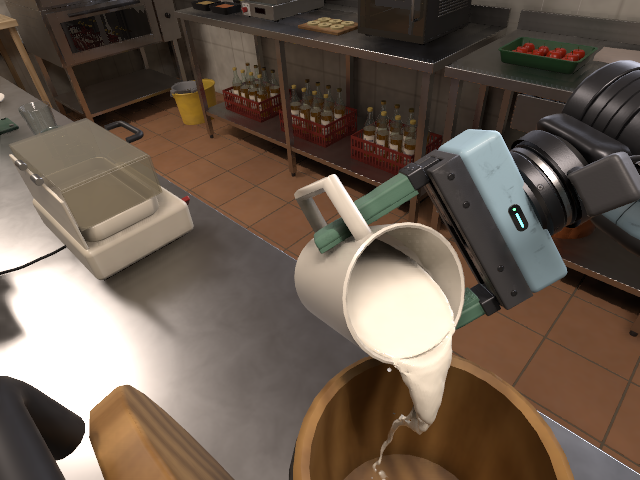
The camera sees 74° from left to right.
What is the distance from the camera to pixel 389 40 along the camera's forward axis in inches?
76.46

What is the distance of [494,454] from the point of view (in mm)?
412

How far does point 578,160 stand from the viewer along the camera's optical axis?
252 mm

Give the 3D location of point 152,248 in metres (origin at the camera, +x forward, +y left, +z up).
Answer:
(0.827, 0.326, -0.017)

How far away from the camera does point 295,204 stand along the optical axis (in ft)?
8.250

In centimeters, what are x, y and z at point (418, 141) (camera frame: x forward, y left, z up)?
(192.3, -44.6, 44.6)

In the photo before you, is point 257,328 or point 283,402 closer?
point 283,402

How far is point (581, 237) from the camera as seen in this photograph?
5.955 ft

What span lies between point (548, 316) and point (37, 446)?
199.7 cm

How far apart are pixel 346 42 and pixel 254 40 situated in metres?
1.524

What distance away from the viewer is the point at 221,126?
342.3 cm

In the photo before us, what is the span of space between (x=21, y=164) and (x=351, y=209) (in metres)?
0.749

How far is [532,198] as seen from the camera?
26.1 cm

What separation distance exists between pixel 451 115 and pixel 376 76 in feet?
3.555

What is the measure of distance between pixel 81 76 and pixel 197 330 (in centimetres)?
396.8

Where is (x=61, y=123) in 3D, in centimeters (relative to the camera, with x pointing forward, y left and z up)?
(139.9, 85.2, 38.4)

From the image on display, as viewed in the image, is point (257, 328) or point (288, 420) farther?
point (257, 328)

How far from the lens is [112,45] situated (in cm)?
313.6

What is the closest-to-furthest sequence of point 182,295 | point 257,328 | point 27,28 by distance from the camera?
point 257,328 < point 182,295 < point 27,28

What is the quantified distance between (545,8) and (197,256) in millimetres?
1925

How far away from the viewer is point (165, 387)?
2.035 feet

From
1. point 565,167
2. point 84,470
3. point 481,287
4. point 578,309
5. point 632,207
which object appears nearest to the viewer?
point 565,167
